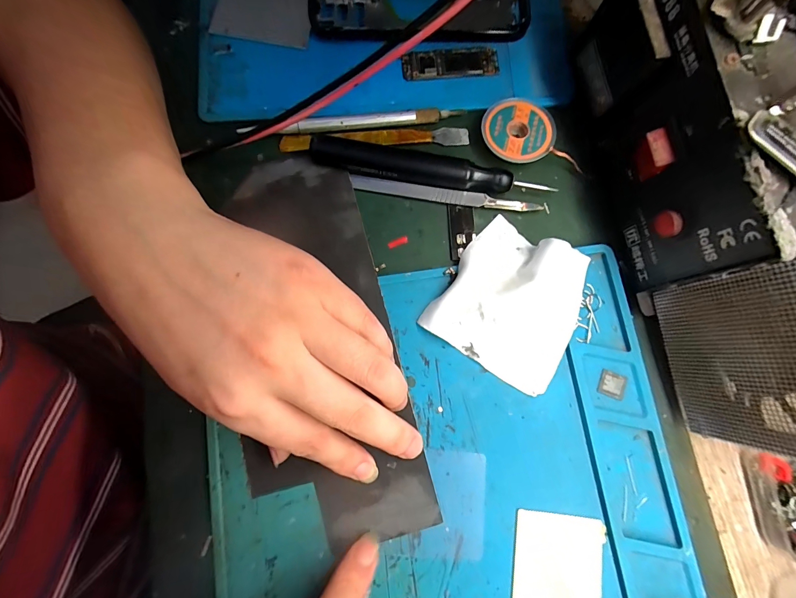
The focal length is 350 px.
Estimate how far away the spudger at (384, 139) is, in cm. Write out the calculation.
Edges: (279, 142), (469, 135)
Actual size across the view ≈ 12.1 cm
Size in pixels = sqrt((469 - 279)^2 + (142 - 135)^2) = 190 px
Distance from the camera = focal length * actual size / size in pixels = 350 * 12.1 / 190 = 22.3 cm
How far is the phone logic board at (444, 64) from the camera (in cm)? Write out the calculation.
Edges: (401, 67), (497, 60)
Actual size across the view ≈ 6.2 cm
Size in pixels = sqrt((497 - 401)^2 + (67 - 60)^2) = 96 px
Distance from the camera = focal length * actual size / size in pixels = 350 * 6.2 / 96 = 22.6 cm
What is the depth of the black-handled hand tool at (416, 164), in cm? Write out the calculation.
Edges: (310, 146), (554, 191)
Actual size across the view ≈ 15.1 cm
Size in pixels = sqrt((554 - 310)^2 + (191 - 146)^2) = 248 px
Distance from the camera = focal length * actual size / size in pixels = 350 * 15.1 / 248 = 21.3 cm
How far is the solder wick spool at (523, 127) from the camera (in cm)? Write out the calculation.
Edges: (481, 131), (556, 131)
Actual size across the view ≈ 4.7 cm
Size in pixels = 556 - 481 = 75 px
Distance from the camera = focal length * actual size / size in pixels = 350 * 4.7 / 75 = 21.9 cm
